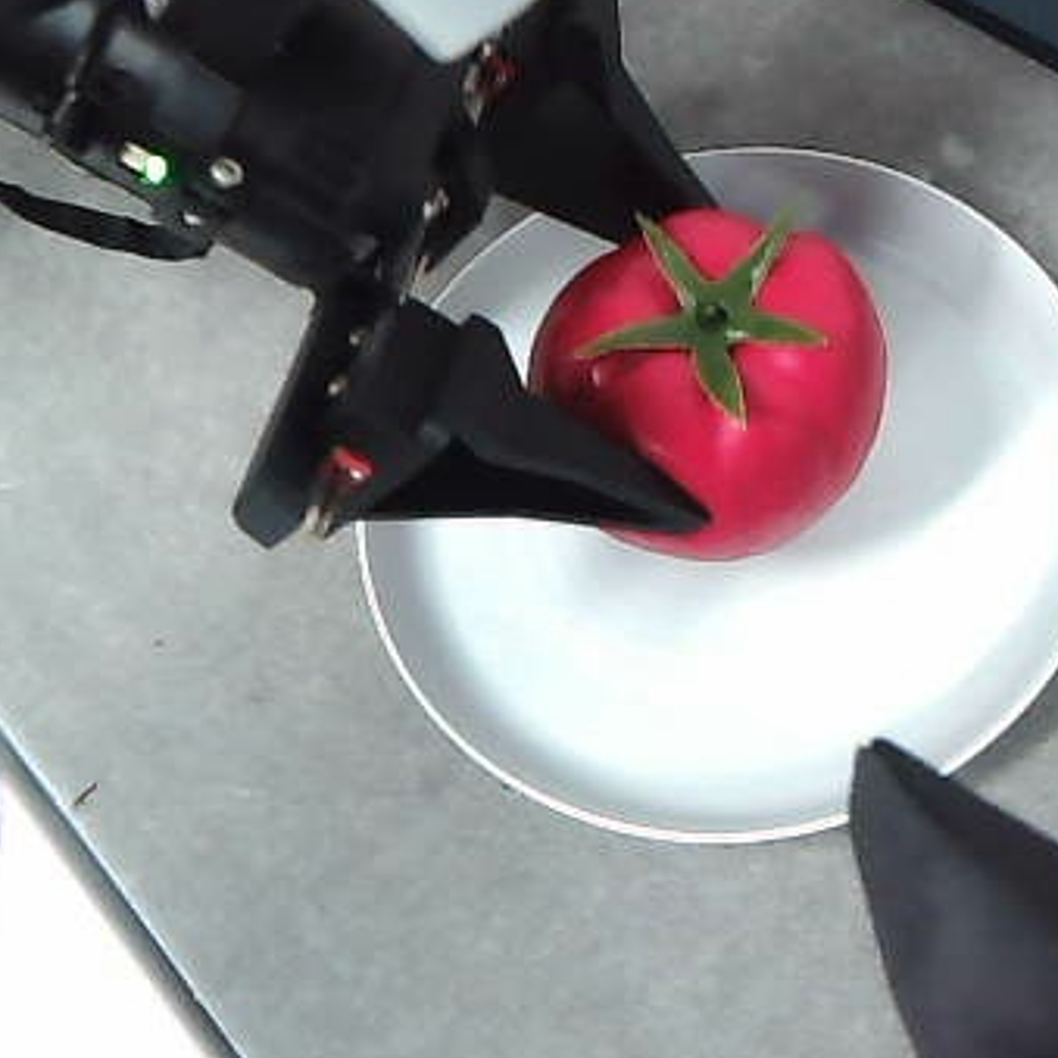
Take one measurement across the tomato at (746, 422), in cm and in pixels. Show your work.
Actual span: about 7.3 cm
Endpoints: (643, 237), (805, 526)
Span in pixels = sqrt((805 - 643)^2 + (526 - 237)^2) = 331 px
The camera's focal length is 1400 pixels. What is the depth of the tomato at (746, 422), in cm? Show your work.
Depth = focal length * actual span / span in pixels = 1400 * 7.3 / 331 = 30.9 cm
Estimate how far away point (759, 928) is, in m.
0.323
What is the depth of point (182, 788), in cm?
38.7
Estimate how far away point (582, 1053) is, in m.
0.326
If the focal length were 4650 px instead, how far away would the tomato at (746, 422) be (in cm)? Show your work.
Depth = focal length * actual span / span in pixels = 4650 * 7.3 / 331 = 102.6 cm
